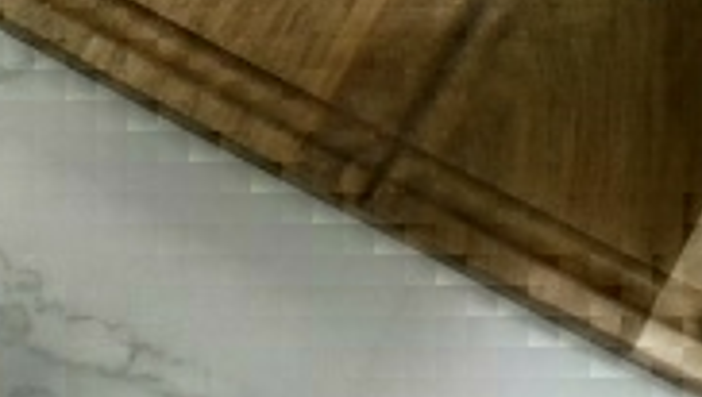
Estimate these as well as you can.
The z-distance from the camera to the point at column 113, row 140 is 25 cm.
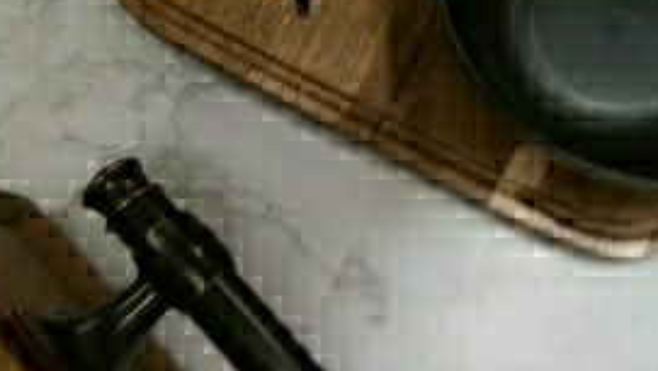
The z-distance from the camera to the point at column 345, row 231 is 34 cm.
